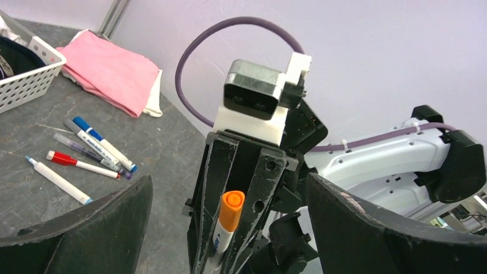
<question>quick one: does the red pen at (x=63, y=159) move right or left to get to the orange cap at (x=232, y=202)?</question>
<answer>Right</answer>
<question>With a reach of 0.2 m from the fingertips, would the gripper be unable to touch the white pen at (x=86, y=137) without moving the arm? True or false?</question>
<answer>True</answer>
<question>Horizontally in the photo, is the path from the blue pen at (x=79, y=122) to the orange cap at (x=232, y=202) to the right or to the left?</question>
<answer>Right</answer>
